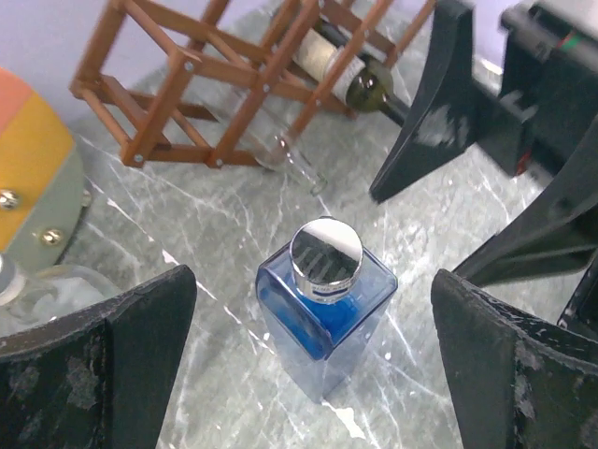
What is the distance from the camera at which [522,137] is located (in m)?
0.213

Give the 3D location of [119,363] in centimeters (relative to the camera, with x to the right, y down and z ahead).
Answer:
(-4.2, 3.3, 9.8)

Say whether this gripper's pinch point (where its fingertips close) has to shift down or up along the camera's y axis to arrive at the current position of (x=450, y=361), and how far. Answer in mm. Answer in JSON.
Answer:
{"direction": "down", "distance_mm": 24}

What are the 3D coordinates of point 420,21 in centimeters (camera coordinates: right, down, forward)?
(17.2, -28.5, 55.4)

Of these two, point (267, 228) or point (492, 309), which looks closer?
point (492, 309)

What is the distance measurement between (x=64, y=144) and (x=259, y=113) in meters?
0.225

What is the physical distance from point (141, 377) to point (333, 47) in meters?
0.524

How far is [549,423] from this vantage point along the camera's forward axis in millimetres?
66

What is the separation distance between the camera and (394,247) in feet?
1.711

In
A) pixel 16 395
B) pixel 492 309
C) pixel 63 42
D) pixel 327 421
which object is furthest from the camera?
pixel 63 42

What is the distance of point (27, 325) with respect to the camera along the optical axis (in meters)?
0.319

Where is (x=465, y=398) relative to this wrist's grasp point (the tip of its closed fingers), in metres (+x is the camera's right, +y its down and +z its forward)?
(0.041, 0.030, -0.042)

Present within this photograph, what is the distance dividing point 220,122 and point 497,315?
51.1cm

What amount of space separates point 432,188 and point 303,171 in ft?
0.651

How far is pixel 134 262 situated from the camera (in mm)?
523

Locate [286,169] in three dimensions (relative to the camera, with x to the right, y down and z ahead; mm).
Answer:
(-15, -68, 509)

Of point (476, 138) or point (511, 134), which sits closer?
point (511, 134)

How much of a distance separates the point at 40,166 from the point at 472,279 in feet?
1.472

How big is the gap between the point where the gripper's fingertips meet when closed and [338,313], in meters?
0.060

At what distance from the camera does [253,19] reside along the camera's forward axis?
75.0cm

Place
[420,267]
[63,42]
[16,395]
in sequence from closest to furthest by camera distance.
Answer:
[16,395], [420,267], [63,42]

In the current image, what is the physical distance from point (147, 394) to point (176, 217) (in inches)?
18.08

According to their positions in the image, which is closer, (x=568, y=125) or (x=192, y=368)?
(x=568, y=125)

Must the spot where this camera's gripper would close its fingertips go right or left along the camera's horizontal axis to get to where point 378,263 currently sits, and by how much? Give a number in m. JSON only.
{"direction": "right", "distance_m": 0.038}

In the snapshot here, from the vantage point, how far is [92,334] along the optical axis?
88mm

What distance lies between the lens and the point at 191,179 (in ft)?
1.908

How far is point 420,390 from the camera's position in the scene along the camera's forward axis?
0.437 meters
